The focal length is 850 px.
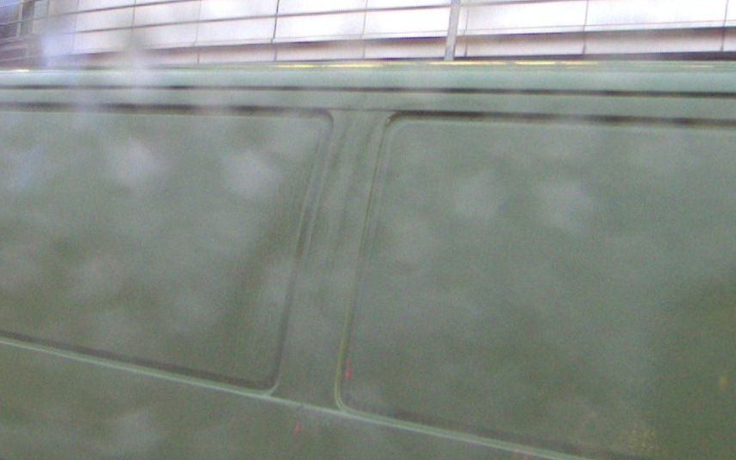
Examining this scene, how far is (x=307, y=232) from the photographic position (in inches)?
56.1

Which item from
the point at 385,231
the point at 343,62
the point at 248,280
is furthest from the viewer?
the point at 343,62

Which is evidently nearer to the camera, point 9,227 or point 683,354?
point 683,354

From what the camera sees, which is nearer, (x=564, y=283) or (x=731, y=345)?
(x=731, y=345)

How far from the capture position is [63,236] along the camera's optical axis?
5.29ft

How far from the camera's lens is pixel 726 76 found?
145 centimetres

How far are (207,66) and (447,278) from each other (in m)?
0.76

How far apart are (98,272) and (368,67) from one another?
640 mm

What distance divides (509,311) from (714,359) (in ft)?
1.05

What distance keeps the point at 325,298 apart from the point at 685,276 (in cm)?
57

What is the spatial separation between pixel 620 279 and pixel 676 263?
161 mm

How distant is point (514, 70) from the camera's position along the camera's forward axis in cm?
158

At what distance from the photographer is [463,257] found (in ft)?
4.38

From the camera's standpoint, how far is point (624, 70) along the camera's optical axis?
1.51 metres

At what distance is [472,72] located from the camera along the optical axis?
1.60 m

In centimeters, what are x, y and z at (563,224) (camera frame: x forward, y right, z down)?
(128, 27, -1)

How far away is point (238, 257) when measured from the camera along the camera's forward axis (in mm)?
1463

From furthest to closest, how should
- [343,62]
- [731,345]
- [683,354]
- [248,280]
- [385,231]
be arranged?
[343,62] > [385,231] > [248,280] > [683,354] > [731,345]

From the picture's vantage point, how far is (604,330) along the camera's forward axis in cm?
125

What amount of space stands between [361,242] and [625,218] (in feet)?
1.28

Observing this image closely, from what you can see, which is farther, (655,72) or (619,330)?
(655,72)

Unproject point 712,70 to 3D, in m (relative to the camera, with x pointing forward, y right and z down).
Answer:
(1.47, 0.53, -0.24)

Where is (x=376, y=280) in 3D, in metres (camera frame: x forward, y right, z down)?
(1.35, 0.01, 0.08)
